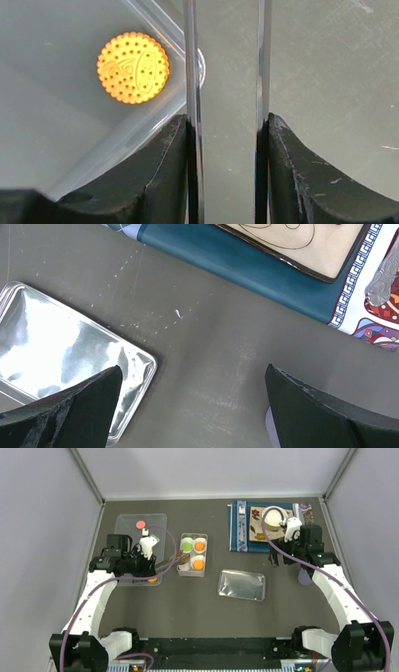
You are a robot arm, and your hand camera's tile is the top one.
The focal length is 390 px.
Q: distance camera the orange cookie at x=132, y=67
In millimetres, please. Use a full sentence.
A: From the lens, the orange cookie at x=132, y=67 is about 262 millimetres away.
Q: Tell me how wide the orange cookie at x=132, y=67 is. In millimetres, please. Use a full sentence.
A: The orange cookie at x=132, y=67 is roughly 48 millimetres across.
